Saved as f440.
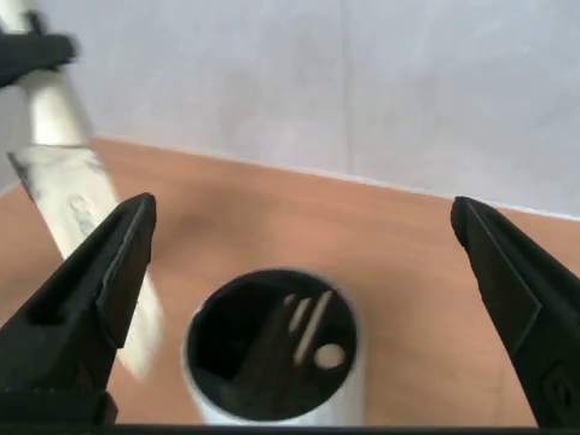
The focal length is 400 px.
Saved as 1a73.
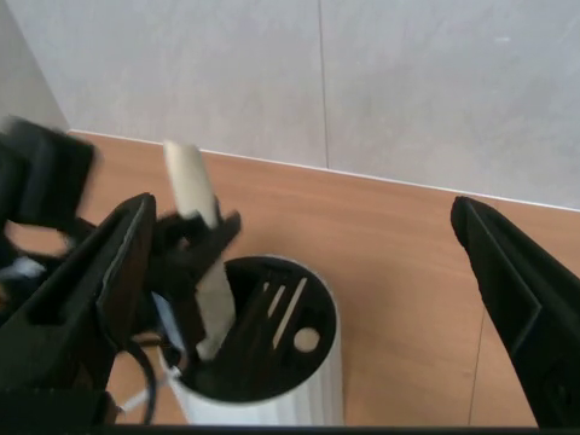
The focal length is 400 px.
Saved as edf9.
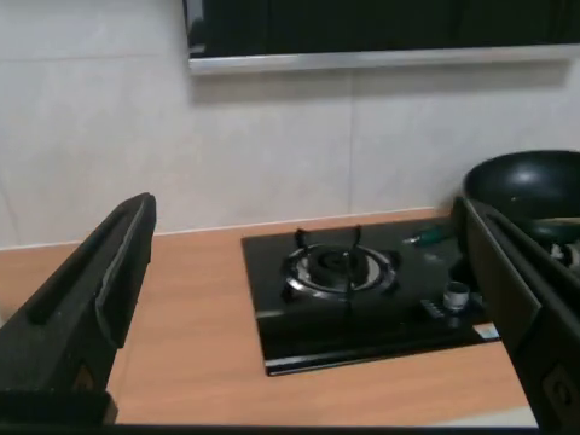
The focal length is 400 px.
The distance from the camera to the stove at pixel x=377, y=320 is 63.8 cm.
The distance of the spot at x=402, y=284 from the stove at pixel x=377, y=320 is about 12.2 cm.
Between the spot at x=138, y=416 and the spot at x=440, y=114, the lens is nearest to the spot at x=138, y=416.
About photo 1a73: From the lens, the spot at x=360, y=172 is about 78.5 cm away.
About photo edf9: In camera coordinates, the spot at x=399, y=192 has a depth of 105.3 cm.
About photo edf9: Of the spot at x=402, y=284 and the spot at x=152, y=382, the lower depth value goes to the spot at x=152, y=382.
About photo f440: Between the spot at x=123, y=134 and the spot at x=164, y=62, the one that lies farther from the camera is the spot at x=123, y=134.
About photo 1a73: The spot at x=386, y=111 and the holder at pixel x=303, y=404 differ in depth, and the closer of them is the holder at pixel x=303, y=404.
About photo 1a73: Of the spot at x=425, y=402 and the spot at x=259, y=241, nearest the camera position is the spot at x=425, y=402.
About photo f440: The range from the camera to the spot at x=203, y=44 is 76.3 cm.
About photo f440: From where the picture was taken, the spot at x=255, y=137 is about 85.3 cm away.
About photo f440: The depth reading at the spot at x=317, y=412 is 27.5 cm.
